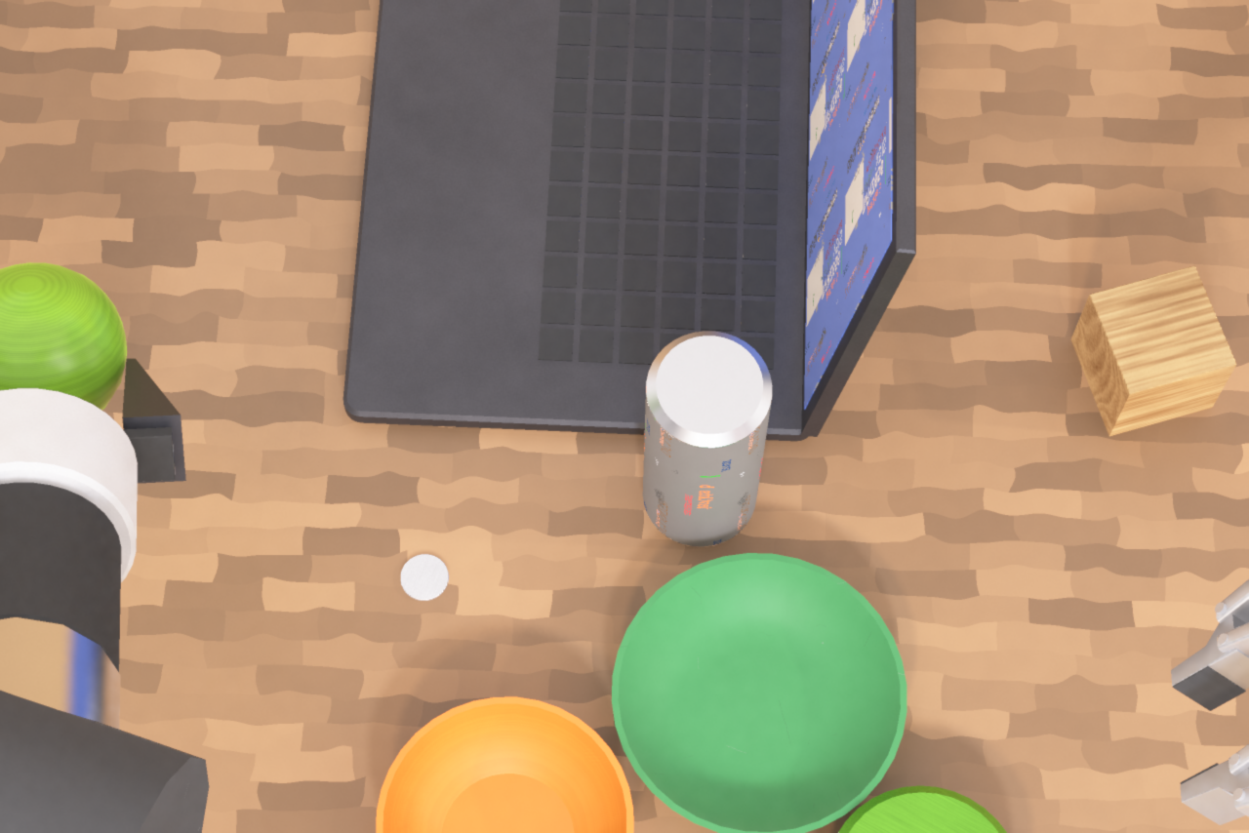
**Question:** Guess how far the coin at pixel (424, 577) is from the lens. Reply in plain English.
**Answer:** Measured from the camera, the coin at pixel (424, 577) is 118.3cm away.

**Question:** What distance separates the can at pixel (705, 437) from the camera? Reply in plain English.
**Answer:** From the look of it, the can at pixel (705, 437) is 106.9cm from the camera.

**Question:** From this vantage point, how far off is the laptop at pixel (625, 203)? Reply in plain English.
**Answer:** Relative to the camera, the laptop at pixel (625, 203) sits at a depth of 124.5cm.

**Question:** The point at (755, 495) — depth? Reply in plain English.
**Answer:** From the lens, the point at (755, 495) is about 117.1cm away.

